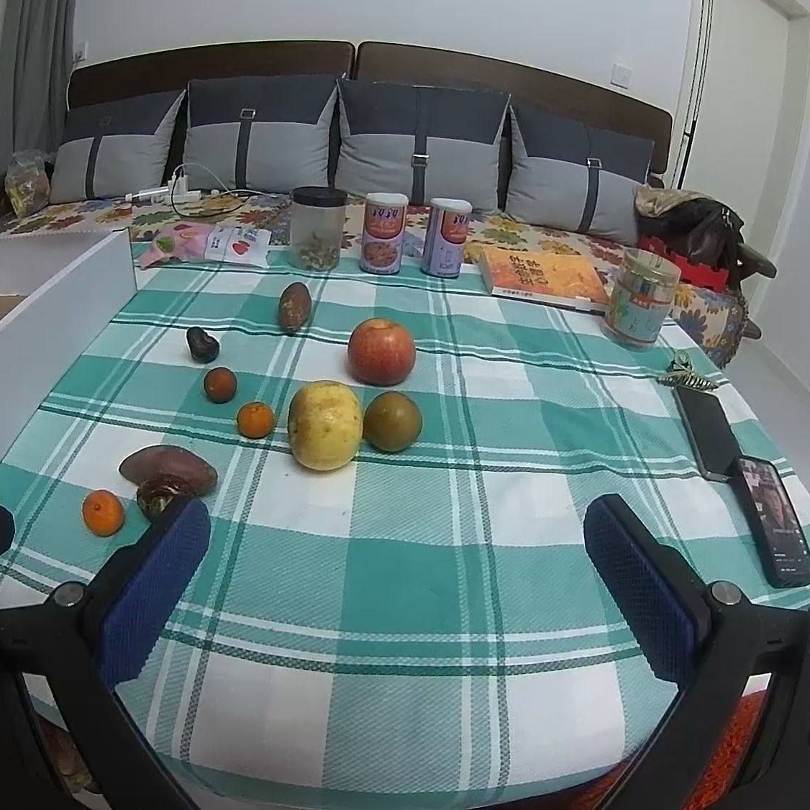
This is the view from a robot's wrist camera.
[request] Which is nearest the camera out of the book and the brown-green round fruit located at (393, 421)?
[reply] the brown-green round fruit
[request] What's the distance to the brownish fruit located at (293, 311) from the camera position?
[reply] 500 mm
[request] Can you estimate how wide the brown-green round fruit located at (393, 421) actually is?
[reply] 48 mm
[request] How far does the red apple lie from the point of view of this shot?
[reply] 420 mm
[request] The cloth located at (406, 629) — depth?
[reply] 240 mm
